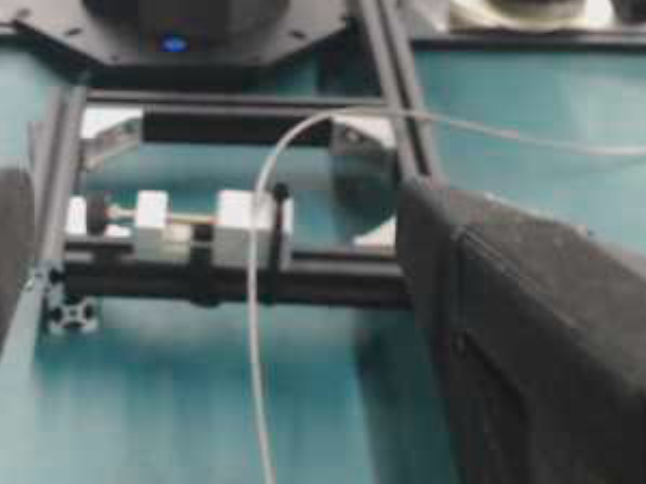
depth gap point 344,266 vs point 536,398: 45.6 centimeters
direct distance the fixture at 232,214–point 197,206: 11.0 centimeters
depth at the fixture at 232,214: 56.3 centimeters
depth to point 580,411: 11.5 centimeters
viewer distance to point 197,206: 67.0 centimeters
